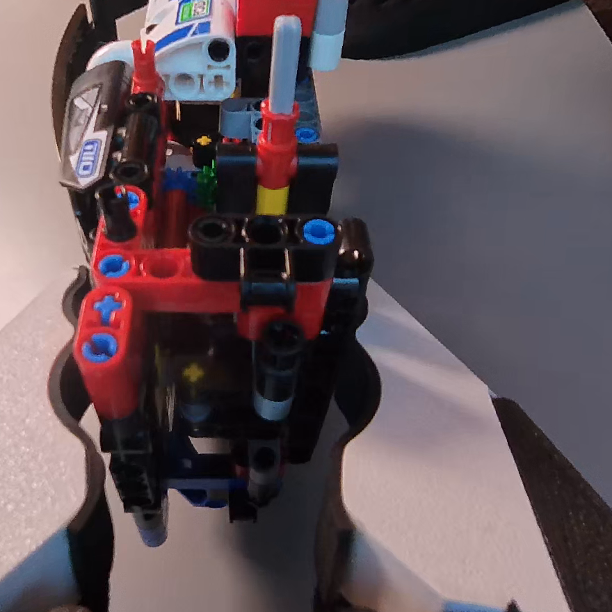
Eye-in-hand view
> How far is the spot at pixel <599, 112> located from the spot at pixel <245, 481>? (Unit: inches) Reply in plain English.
Straight line: 10.2 inches.
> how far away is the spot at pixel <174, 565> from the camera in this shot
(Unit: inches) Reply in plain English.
Somewhere near 6.5 inches.
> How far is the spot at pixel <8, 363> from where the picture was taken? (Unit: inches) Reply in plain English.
I'd estimate 3.5 inches.
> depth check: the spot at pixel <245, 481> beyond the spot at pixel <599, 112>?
No
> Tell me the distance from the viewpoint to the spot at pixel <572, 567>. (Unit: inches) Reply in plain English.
Depth: 2.8 inches.
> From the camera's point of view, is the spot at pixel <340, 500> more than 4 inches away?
No
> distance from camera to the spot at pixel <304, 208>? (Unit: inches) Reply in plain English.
4.7 inches or so.
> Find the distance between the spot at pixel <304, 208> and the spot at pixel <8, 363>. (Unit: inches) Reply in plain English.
Approximately 2.6 inches.
